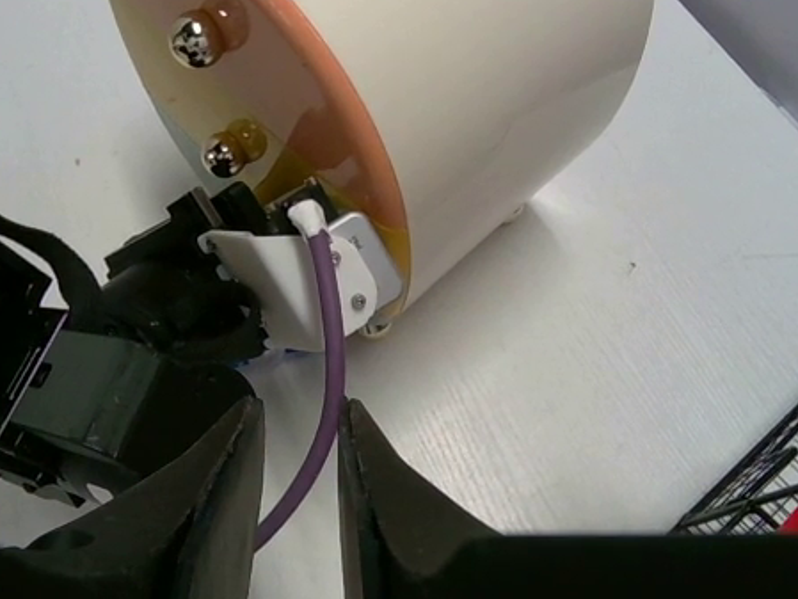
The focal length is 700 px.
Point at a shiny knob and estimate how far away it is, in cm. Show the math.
Pixel: (196, 36)
Opposite edges: (186, 13), (204, 67)
Span in the image = sqrt((204 - 186)^2 + (67 - 13)^2) = 57 px
True span ≈ 2.1 cm
Depth = focal length * true span / span in the image = 700 * 2.1 / 57 = 25.8 cm
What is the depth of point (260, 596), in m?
0.40
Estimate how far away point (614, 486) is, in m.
0.41
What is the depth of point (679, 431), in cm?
41.8
